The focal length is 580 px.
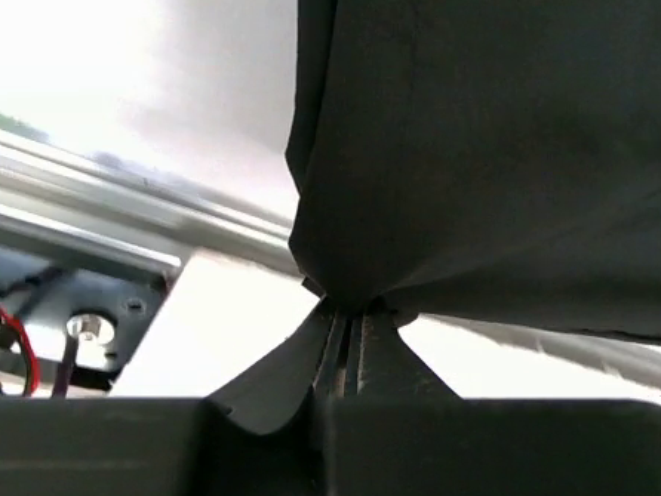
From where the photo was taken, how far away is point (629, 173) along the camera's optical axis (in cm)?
20.9

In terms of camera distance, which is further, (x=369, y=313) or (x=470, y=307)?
(x=470, y=307)

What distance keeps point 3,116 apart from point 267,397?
0.16 metres

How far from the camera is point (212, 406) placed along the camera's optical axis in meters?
0.04

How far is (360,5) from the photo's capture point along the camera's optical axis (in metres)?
0.17

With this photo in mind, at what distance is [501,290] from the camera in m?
0.24

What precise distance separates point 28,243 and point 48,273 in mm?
15

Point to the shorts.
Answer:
[580, 98]

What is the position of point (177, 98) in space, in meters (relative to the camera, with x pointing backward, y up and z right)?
(-0.192, 0.049, -0.050)

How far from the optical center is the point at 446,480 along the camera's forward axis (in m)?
0.03

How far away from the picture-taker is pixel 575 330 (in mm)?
270

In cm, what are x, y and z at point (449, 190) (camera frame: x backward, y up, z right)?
(-20.2, 2.0, 4.2)

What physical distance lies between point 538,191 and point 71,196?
0.17 meters

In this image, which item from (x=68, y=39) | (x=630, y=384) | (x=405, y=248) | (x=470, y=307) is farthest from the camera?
(x=630, y=384)

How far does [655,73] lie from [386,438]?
201mm

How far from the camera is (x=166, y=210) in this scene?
0.23 meters

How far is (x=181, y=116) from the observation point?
198 mm

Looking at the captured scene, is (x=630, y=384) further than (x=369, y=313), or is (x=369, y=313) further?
(x=630, y=384)
